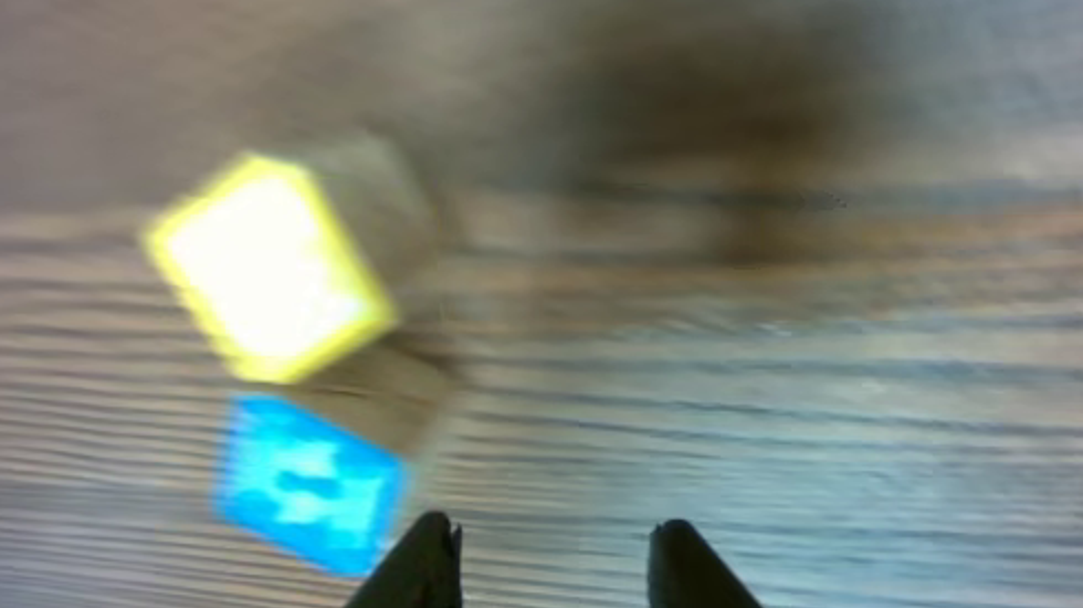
Operator: quick one: in the image, would the blue-faced cube @ <310, 483> go down or up to get to the yellow-faced cube @ <253, 248>?
Robot: up
Operator: Is the blue-faced cube @ <310, 483> narrow enough to go between the gripper's fingers at their full opening of 0.079 m? Reply YES or NO.
Robot: YES
Operator: Is it left or right that the yellow-faced cube @ <253, 248> needs to move in order to be horizontally centred in the image?
Robot: right
